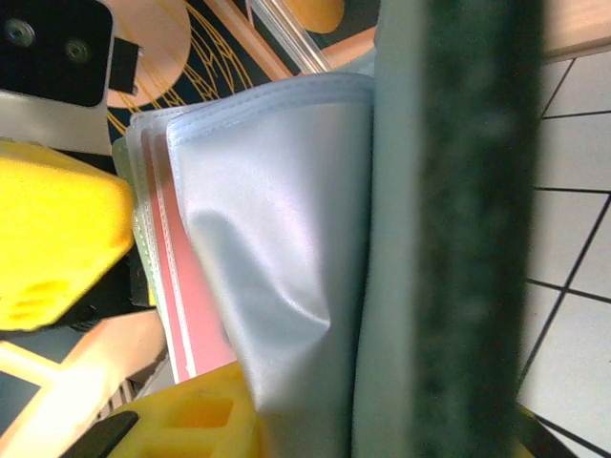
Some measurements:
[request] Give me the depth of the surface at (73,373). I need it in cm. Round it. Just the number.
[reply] 65
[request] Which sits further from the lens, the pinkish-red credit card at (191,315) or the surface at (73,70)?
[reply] surface at (73,70)
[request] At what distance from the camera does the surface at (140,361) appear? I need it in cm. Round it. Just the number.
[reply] 71
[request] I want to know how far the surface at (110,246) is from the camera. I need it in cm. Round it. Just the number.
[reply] 8
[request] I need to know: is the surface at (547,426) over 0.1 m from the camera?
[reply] Yes.
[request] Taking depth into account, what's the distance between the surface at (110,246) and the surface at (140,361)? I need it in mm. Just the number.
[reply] 727
